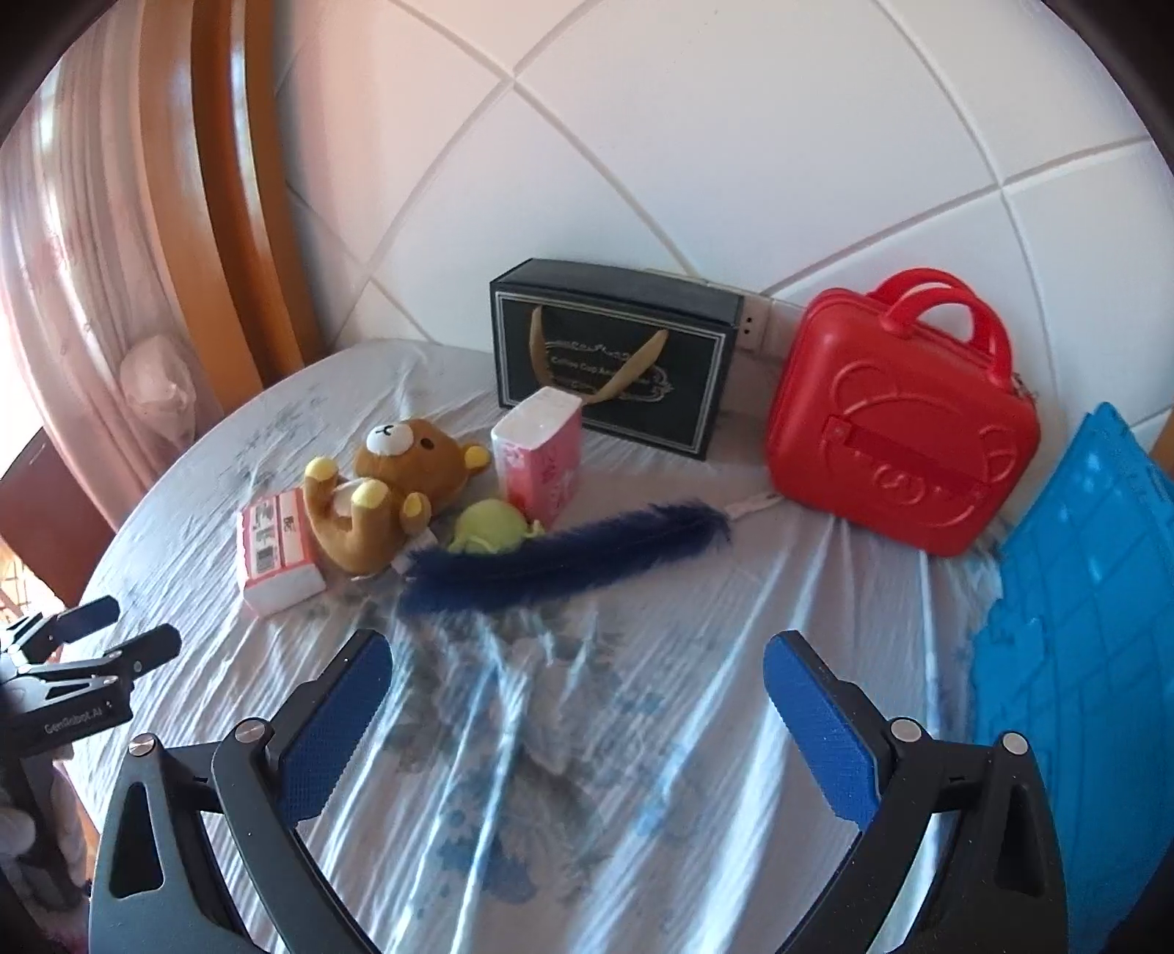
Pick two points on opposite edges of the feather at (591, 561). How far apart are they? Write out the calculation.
Actual span ≈ 6.2 cm
Edges: (584, 524), (597, 589)
Apparent span = √((597 - 584)² + (589 - 524)²) = 66 px
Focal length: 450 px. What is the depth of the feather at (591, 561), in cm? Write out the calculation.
Distance = focal length · actual span / apparent span = 450 · 6.2 / 66 = 42.3 cm
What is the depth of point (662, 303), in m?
0.42
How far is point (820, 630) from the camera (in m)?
0.37
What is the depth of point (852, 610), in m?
0.39
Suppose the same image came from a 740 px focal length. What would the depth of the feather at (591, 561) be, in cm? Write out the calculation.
Distance = focal length · actual span / apparent span = 740 · 6.2 / 66 = 69.5 cm
